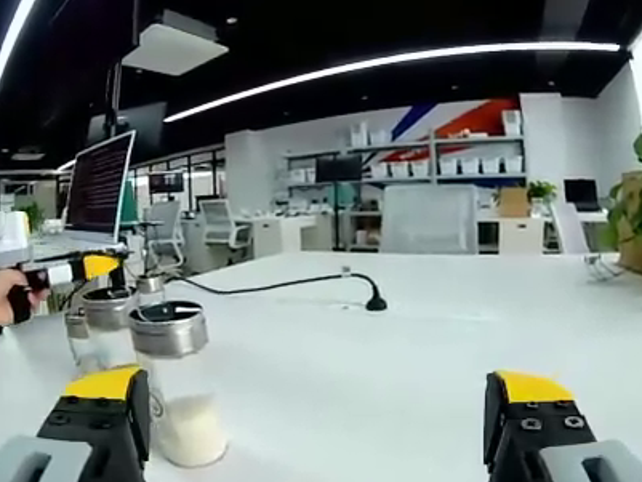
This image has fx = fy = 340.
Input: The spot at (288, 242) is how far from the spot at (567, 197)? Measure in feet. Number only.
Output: 9.5
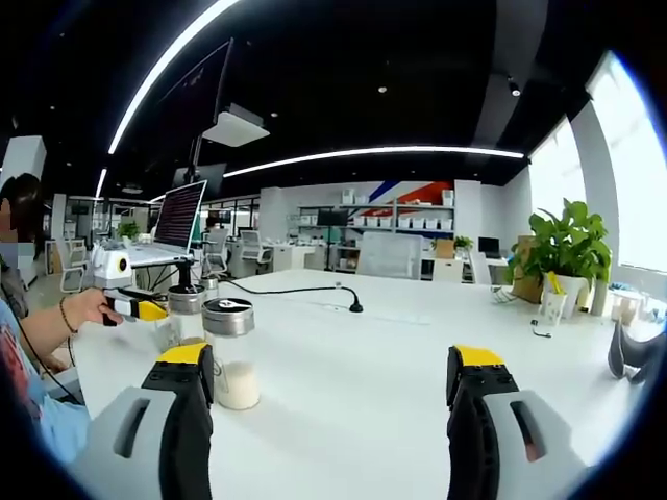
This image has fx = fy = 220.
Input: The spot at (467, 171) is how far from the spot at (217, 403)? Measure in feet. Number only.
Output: 18.5
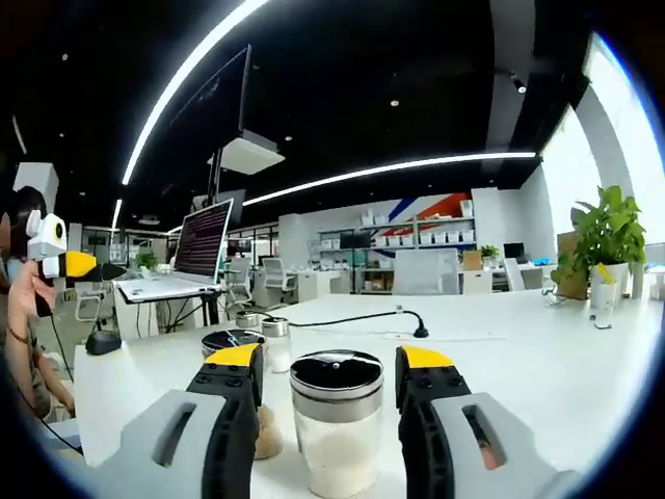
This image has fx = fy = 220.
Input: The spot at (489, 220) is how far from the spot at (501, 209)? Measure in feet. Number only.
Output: 1.4
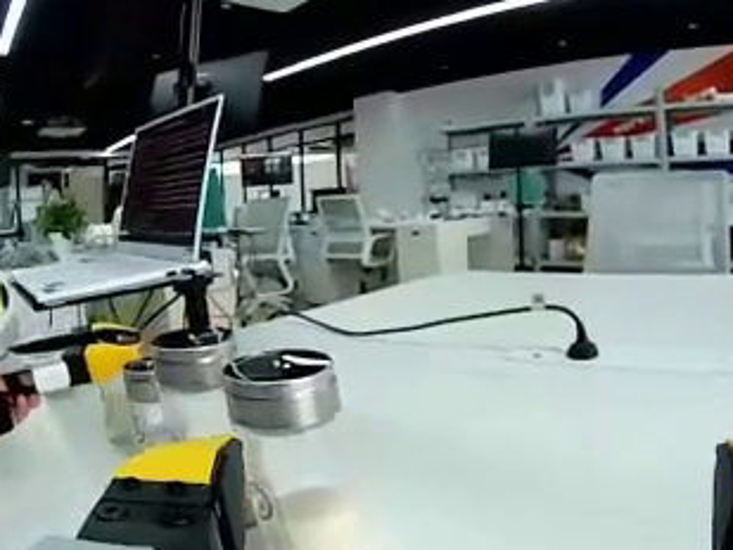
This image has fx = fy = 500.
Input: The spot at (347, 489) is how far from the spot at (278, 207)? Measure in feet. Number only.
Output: 9.7
